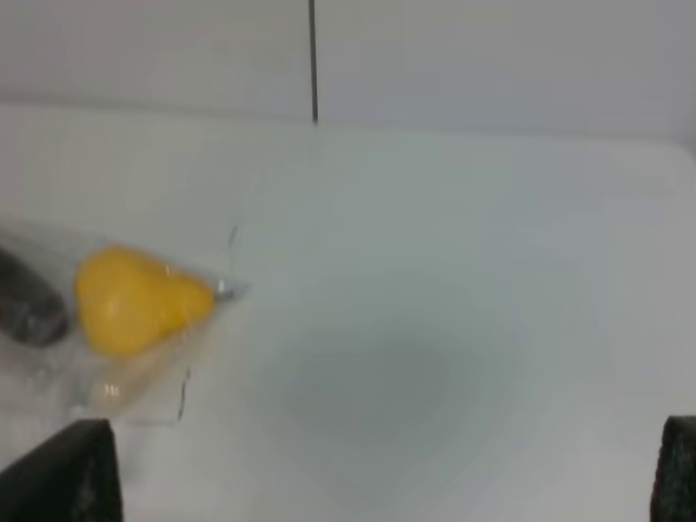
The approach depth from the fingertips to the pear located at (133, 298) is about 34 centimetres.
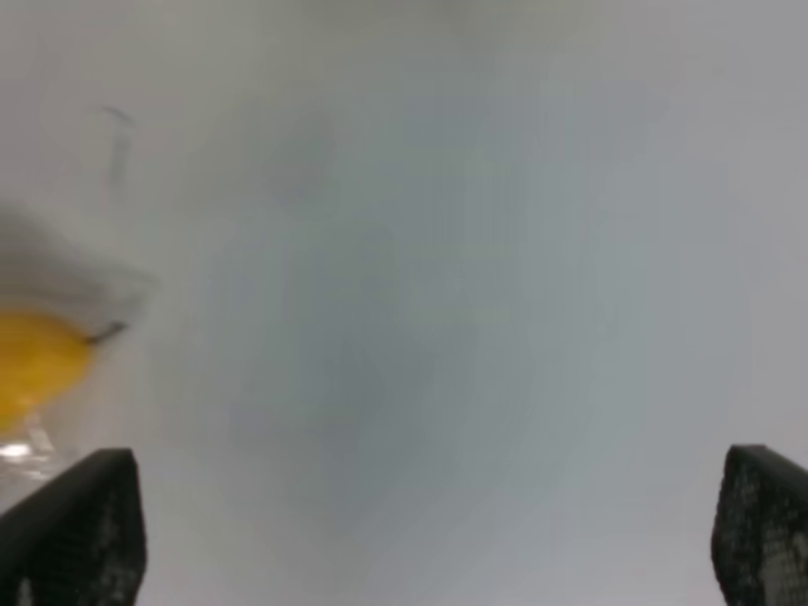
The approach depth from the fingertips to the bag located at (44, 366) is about 22 centimetres.
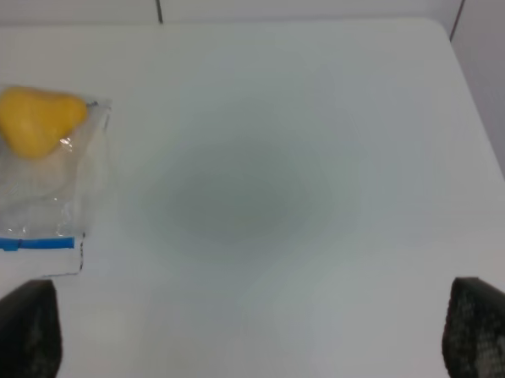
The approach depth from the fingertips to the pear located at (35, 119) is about 38 centimetres.
